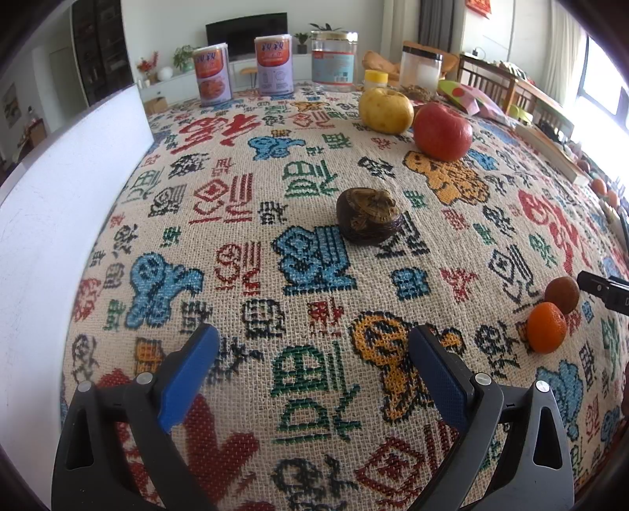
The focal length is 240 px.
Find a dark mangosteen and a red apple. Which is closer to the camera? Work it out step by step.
Dark mangosteen: at (368, 215), depth ≈ 13.3 cm
Red apple: at (442, 132), depth ≈ 18.8 cm
Depths: 13.3 < 18.8
Closer: dark mangosteen
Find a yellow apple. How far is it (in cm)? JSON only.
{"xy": [385, 110], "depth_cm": 22.3}
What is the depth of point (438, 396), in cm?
7.3
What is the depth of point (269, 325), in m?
0.12
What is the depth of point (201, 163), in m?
0.21
